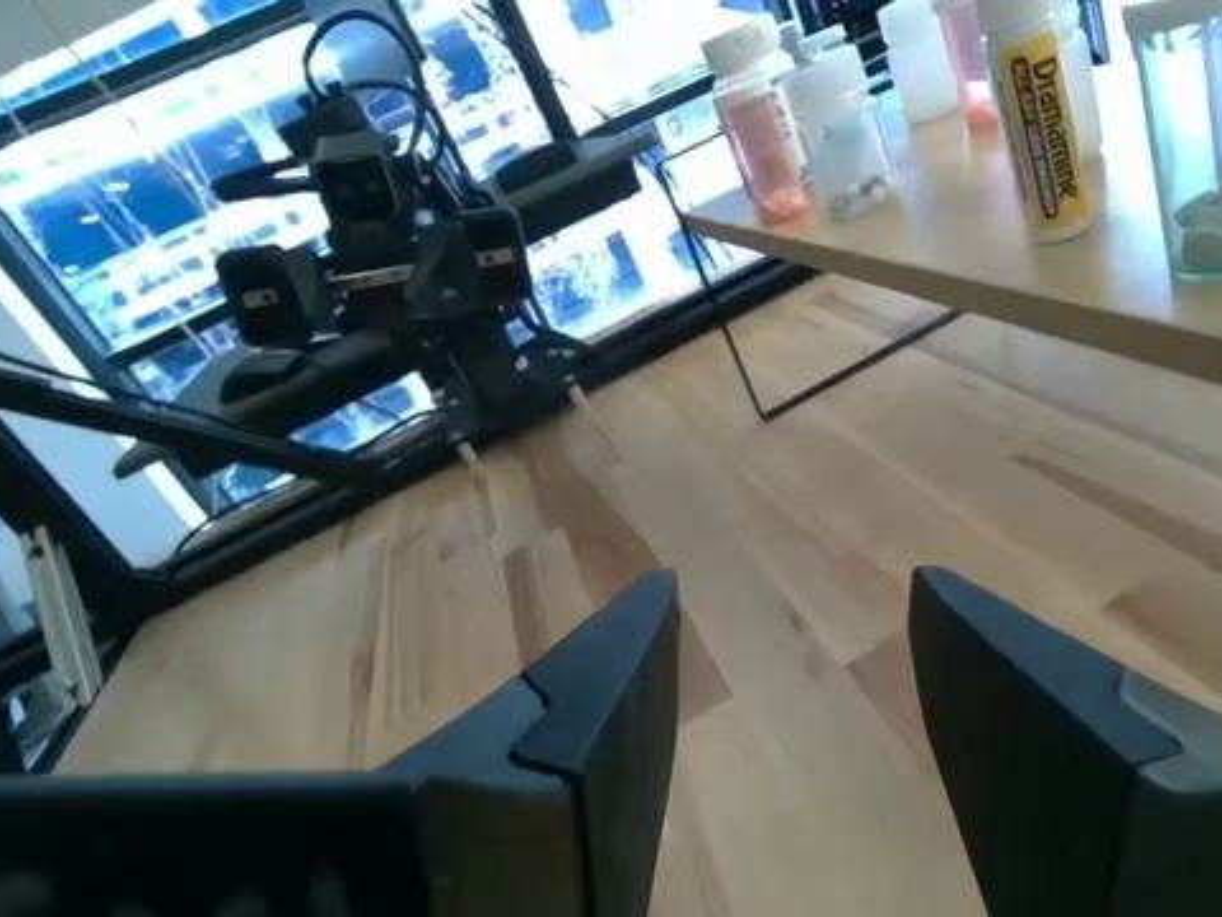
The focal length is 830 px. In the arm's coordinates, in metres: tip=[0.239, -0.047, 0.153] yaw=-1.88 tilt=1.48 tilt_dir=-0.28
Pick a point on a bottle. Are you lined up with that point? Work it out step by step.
Bottle: at (1022, 75)
Going straight down, the gripper lands: below the picture
Offset right in the picture ≈ 0.085 m
Offset up in the picture ≈ 0.149 m
Picture right, in the arm's axes = (cos(yaw), sin(yaw)) = (cos(-1.88), sin(-1.88)) = (-0.304, -0.953)
Picture up, in the arm's axes = (-sin(yaw), cos(yaw)) = (0.953, -0.304)
Move = offset right · picture right + offset up · picture up = 0.085 · (-0.304, -0.953) + 0.149 · (0.953, -0.304) = (0.116, -0.126) m
Goal = tip + move = (0.239, -0.047) + (0.116, -0.126) = (0.355, -0.173) m
Length of the move = √(0.116² + (-0.126)²) = 0.171 m
Lined up (within 0.02 m)? 0.171 ≥ 0.02, so no
